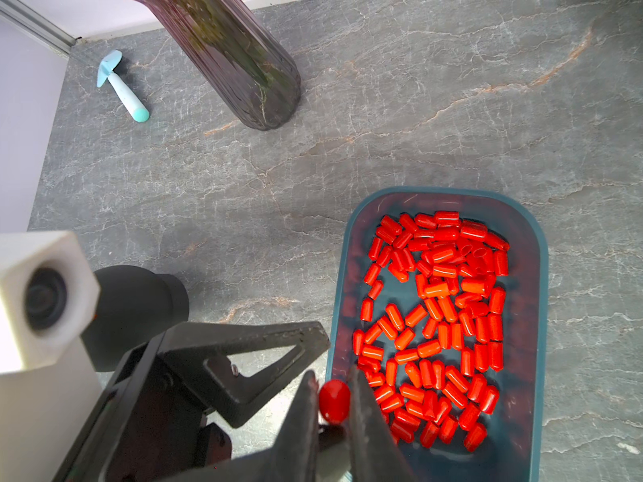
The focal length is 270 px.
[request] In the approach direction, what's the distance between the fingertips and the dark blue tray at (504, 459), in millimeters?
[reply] Approx. 67 mm
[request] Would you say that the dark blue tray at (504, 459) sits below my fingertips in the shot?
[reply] Yes
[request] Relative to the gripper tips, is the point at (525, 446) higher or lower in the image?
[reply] Lower
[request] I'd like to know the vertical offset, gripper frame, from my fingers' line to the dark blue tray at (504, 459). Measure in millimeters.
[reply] Down: 179 mm
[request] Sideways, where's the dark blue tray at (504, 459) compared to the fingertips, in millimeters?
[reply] Right: 148 mm
